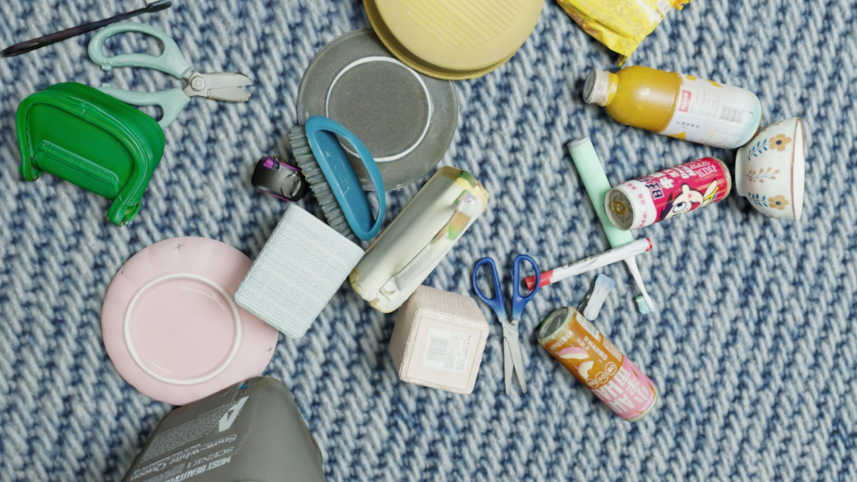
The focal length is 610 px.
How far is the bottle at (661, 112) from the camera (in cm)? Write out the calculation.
Opposite edges: (584, 84), (759, 123)
Real span ≈ 19.8 cm
Span in the image = √((759 - 584)² + (123 - 84)²) = 179 px
Distance from the camera = focal length × real span / span in the image = 610 × 19.8 / 179 = 67.5 cm
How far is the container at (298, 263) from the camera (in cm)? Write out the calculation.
Opposite edges: (328, 225), (265, 322)
Real span ≈ 12.0 cm
Span in the image = √((328 - 265)² + (322 - 225)²) = 116 px
Distance from the camera = focal length × real span / span in the image = 610 × 12.0 / 116 = 63.1 cm
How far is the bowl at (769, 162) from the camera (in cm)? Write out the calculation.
Opposite edges: (783, 119), (782, 219)
Real span ≈ 11.3 cm
Span in the image = √((783 - 782)² + (219 - 119)²) = 100 px
Distance from the camera = focal length × real span / span in the image = 610 × 11.3 / 100 = 68.9 cm
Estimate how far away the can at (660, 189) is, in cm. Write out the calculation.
Opposite edges: (606, 214), (730, 173)
Real span ≈ 14.4 cm
Span in the image = √((730 - 606)² + (214 - 173)²) = 131 px
Distance from the camera = focal length × real span / span in the image = 610 × 14.4 / 131 = 67.1 cm
